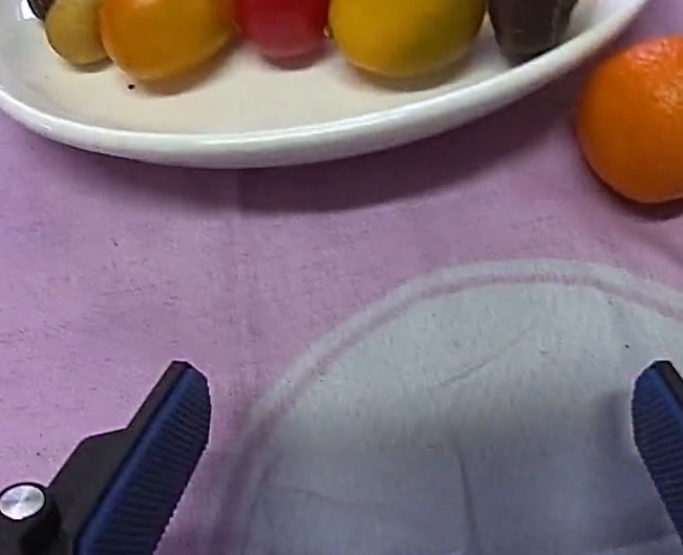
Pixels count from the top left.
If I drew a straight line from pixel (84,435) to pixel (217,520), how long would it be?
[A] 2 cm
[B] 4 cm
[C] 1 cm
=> B
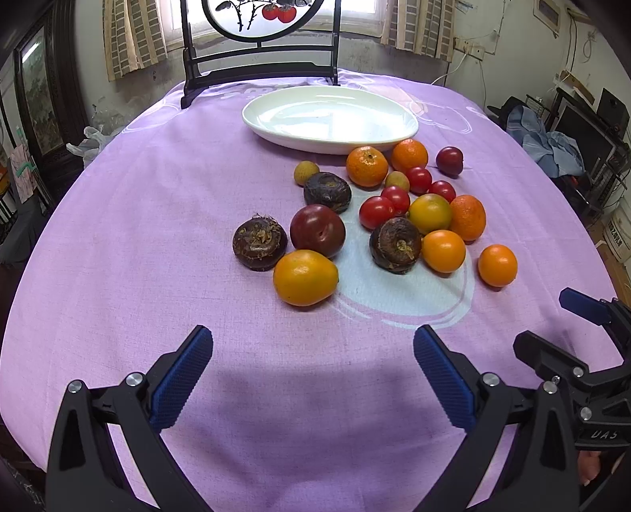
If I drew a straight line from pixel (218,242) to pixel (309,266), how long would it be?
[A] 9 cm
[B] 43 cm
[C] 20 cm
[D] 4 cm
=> A
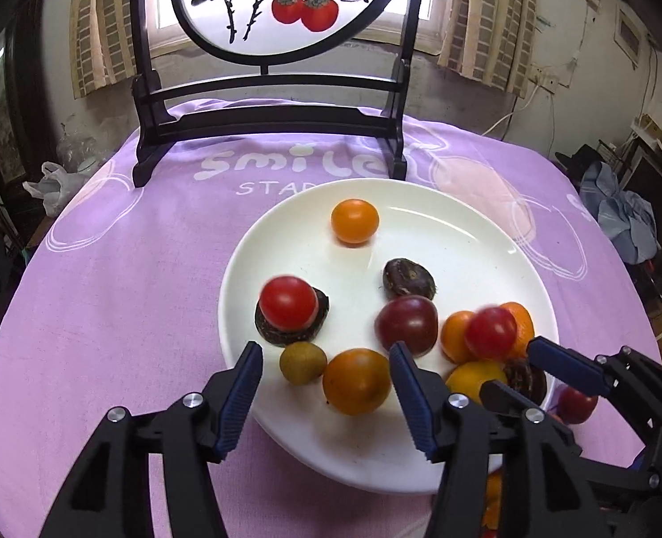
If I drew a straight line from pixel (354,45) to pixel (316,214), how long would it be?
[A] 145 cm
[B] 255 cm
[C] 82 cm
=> C
